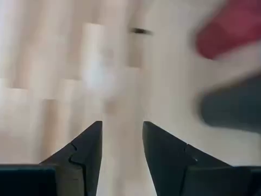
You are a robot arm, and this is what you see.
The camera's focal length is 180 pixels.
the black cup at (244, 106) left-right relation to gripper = right
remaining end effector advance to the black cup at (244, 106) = 9 centimeters
